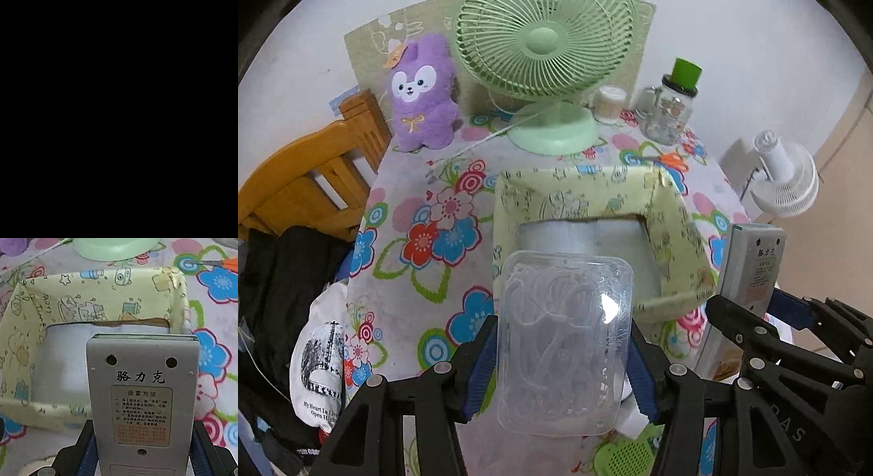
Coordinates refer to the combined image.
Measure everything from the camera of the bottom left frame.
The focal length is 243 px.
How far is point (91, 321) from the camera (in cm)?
30.8
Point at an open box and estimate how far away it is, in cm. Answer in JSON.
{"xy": [20, 336], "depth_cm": 25.4}
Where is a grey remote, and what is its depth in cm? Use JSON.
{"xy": [143, 431], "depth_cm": 10.1}
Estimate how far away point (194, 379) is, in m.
0.092
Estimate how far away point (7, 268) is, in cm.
41.4
